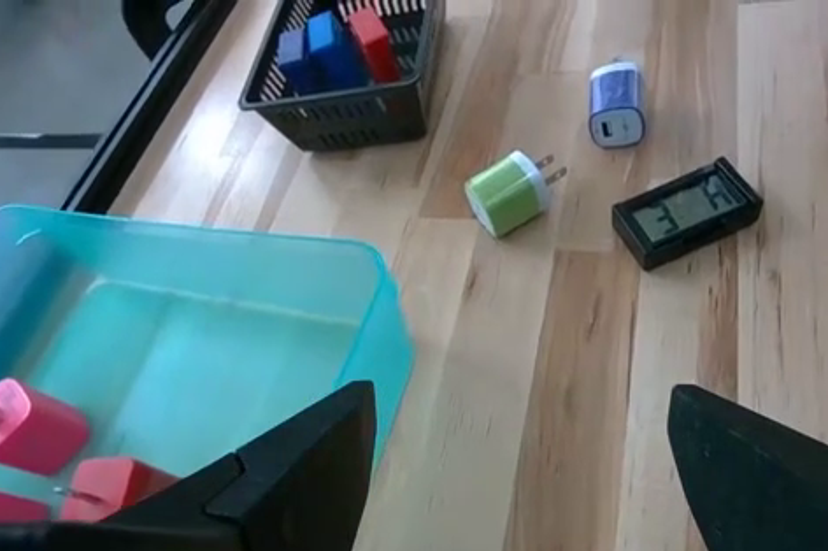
Reading the scene left to right like a line of text, which comes first, the green plug at (507, 190) or the black clock at (686, 211)? Answer: The green plug.
If someone at the camera is told to take the rightmost of the two, which do they pick, the green plug at (507, 190) or the black clock at (686, 211)? Answer: The black clock.
